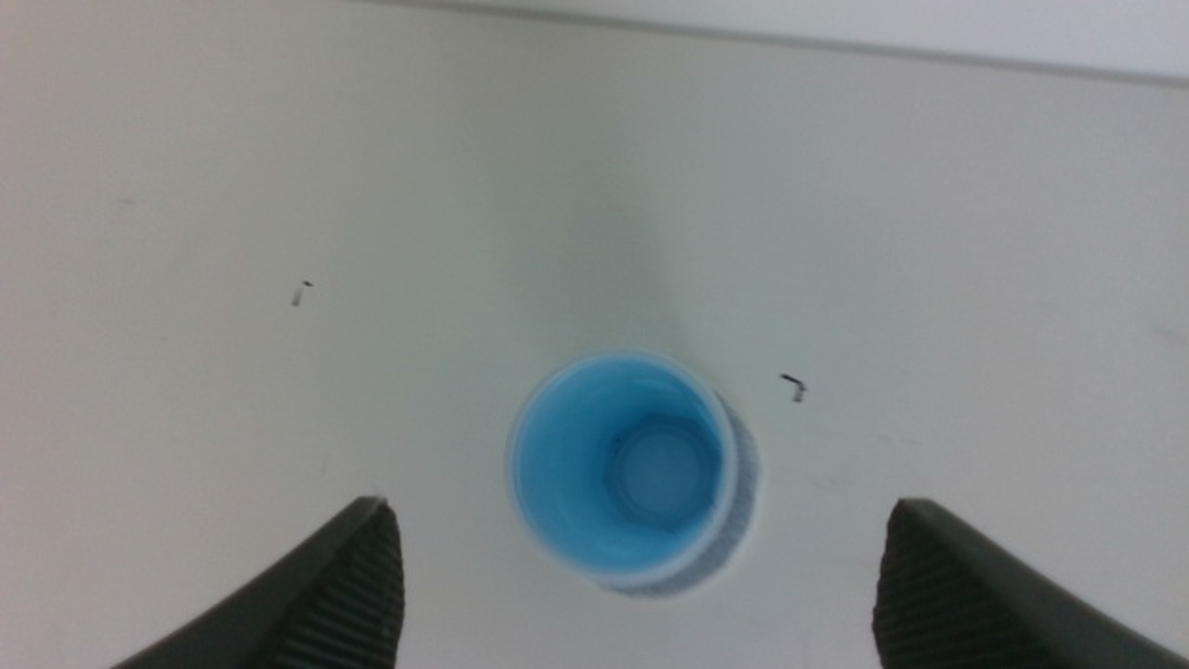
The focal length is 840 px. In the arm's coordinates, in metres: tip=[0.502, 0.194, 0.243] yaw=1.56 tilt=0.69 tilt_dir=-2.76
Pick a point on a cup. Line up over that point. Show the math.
Cup: at (623, 467)
Spot straight below the gripper: (787, 569)
Gap right in the picture ~ -0.061 m
Gap up in the picture ~ 0.038 m
Picture right, in the arm's axes = (cos(yaw), sin(yaw)) = (cos(1.56), sin(1.56)) = (0.011, 1.000)
Picture up, in the arm's axes = (-sin(yaw), cos(yaw)) = (-1.000, 0.011)
Move = gap right * picture right + gap up * picture up = -0.061 * (0.011, 1.000) + 0.038 * (-1.000, 0.011) = (-0.039, -0.061) m
Goal = tip + move = (0.502, 0.194) + (-0.039, -0.061) = (0.463, 0.133) m
Distance to move = sqrt((-0.039)**2 + (-0.061)**2) = 0.072 m
Lined up already (within 0.02 m)? 0.072 >= 0.02, so no
